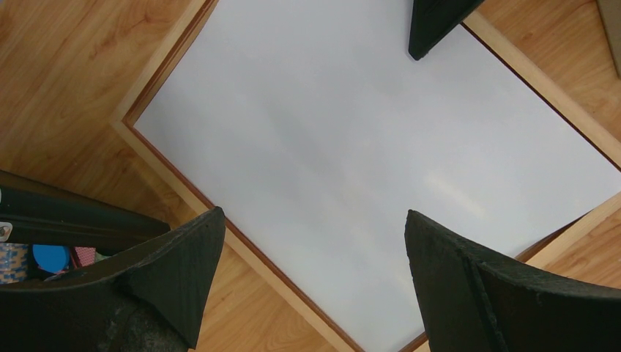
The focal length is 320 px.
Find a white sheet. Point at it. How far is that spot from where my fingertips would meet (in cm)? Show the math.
Where the fingertips would meet: at (313, 216), depth ≈ 14.9 cm
White sheet: at (326, 135), depth ≈ 33.6 cm
Ahead = object depth - fingertip depth = 33.6 - 14.9 = 18.7 cm
Right of the fingertips ≈ 1.3 cm
Down from the fingertips ≈ -6.4 cm
Total distance = sqrt(ahead^2 + right^2 + down^2) = sqrt(18.7^2 + 1.3^2 + (-6.4)^2) = 19.8 cm
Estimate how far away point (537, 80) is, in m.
0.281
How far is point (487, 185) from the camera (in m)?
0.313
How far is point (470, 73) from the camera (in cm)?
30.2
